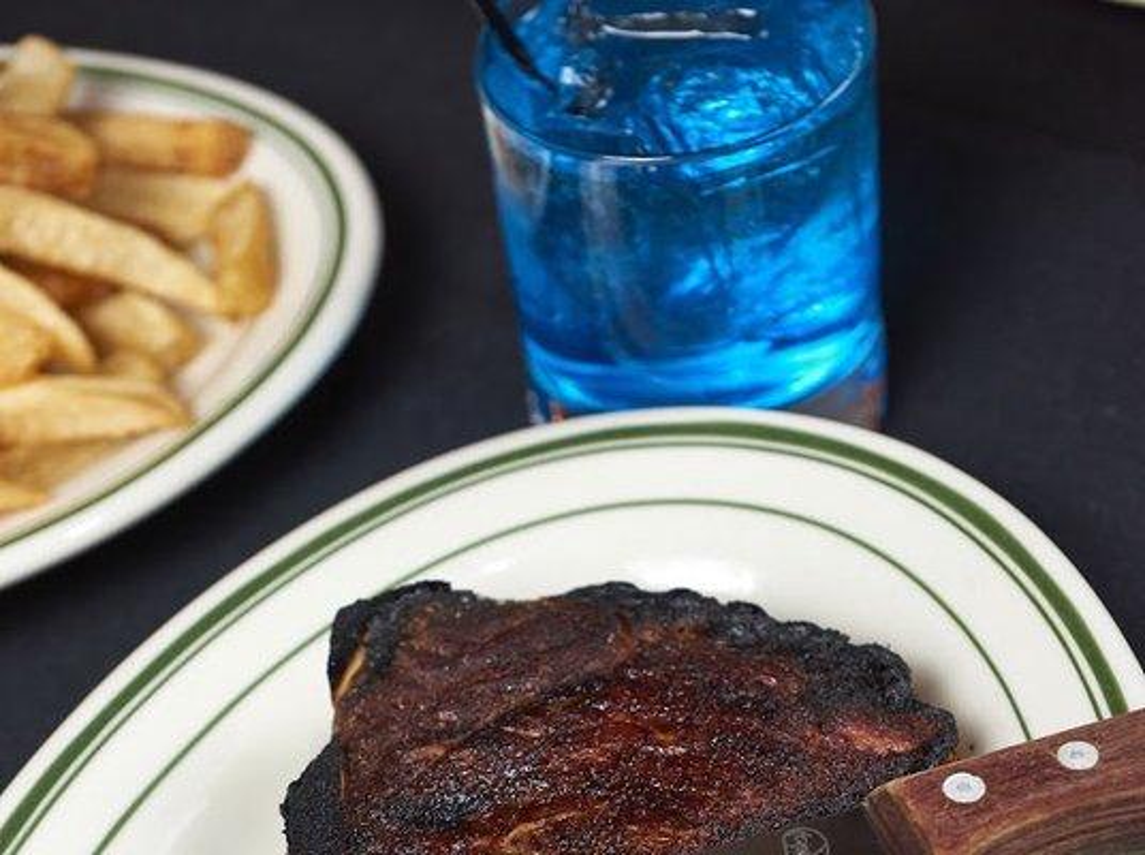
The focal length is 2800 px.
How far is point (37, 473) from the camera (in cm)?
57.6
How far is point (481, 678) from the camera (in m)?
0.48
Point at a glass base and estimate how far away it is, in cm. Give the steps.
Pixel: (823, 402)
Endpoints: (528, 411), (883, 394)
Size in pixels = sqrt((883 - 528)^2 + (411 - 394)^2) = 355 px
Physical size ≈ 7.0 cm
Depth = focal length * physical size / size in pixels = 2800 * 7.0 / 355 = 55.2 cm
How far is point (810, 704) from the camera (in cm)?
46.7
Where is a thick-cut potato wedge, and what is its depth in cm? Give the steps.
Pixel: (165, 142)
Endpoints: (71, 118), (246, 150)
Size in pixels = sqrt((246 - 71)^2 + (150 - 118)^2) = 178 px
Physical size ≈ 4.1 cm
Depth = focal length * physical size / size in pixels = 2800 * 4.1 / 178 = 64.5 cm
